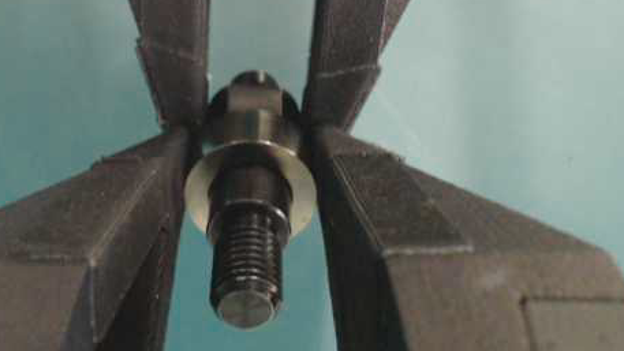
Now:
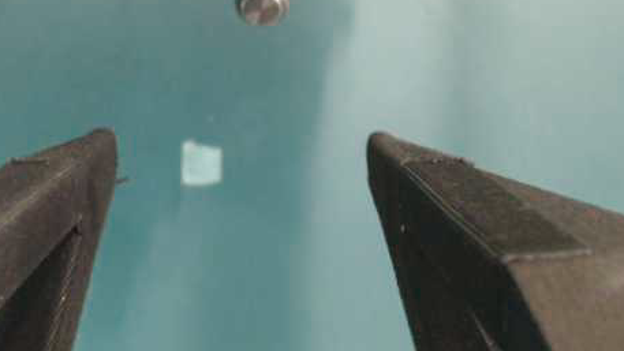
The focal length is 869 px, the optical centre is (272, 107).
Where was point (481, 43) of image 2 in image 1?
hidden
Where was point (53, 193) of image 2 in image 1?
on the gripper
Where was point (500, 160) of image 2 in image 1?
out of view
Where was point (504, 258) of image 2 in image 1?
on the gripper
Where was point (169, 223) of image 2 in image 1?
out of view
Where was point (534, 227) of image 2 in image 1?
on the gripper
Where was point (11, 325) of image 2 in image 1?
on the gripper
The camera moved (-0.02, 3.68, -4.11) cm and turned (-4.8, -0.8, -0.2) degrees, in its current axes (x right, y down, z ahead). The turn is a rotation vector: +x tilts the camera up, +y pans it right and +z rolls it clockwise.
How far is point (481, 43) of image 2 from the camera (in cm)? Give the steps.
Match in image 1: hidden, so can't triangulate
Estimated depth: about 27.6 cm
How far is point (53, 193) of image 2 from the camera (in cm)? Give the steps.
Match in image 1: it moves with the camera, so can't triangulate
Estimated depth: about 11.6 cm
